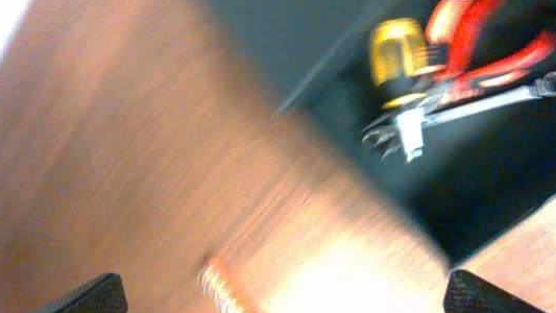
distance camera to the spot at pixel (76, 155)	0.446 metres
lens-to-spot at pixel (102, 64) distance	0.406 metres
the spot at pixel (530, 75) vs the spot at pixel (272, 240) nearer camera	The spot at pixel (530, 75)
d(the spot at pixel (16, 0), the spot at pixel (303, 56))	0.394 metres
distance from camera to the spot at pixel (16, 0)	0.426 metres
